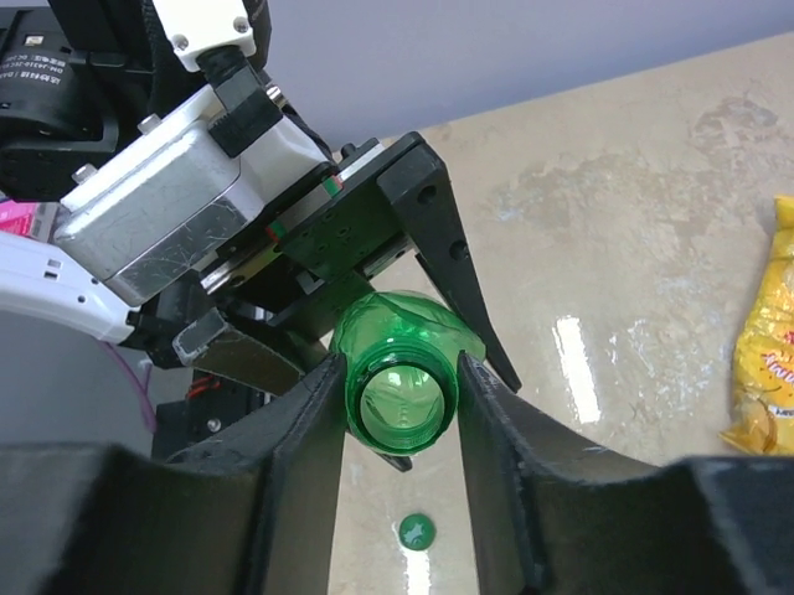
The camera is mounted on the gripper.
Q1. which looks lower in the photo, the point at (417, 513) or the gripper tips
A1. the point at (417, 513)

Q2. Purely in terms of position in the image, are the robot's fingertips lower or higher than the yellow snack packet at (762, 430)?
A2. higher

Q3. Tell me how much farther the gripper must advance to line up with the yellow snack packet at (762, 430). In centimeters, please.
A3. 7.8 centimeters

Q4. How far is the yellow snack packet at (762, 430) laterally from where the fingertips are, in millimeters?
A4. 269 millimeters to the right

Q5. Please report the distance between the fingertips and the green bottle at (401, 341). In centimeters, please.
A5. 0.8 centimeters

